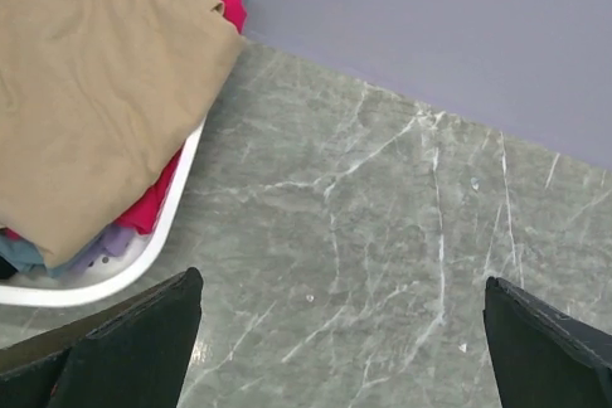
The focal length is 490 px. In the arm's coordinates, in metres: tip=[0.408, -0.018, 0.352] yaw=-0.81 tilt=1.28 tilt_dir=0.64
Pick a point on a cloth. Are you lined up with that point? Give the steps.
Cloth: pixel (98, 54)
Spot straight below the gripper: (220, 374)
Offset right in the image: about -0.130 m
Offset up in the image: about 0.225 m
Image right, in the arm's axes = (cos(yaw), sin(yaw)) = (cos(-0.81), sin(-0.81)) = (0.689, -0.724)
Image up, in the arm's axes = (-sin(yaw), cos(yaw)) = (0.724, 0.689)
Move = offset right * image right + offset up * image up = -0.130 * (0.689, -0.724) + 0.225 * (0.724, 0.689) = (0.073, 0.249) m
Goal = tip + move = (0.408, -0.018) + (0.073, 0.249) = (0.481, 0.231) m
Distance to move = sqrt(0.073^2 + 0.249^2) = 0.259 m
Lined up (within 0.02 m)? 0.259 >= 0.02, so no
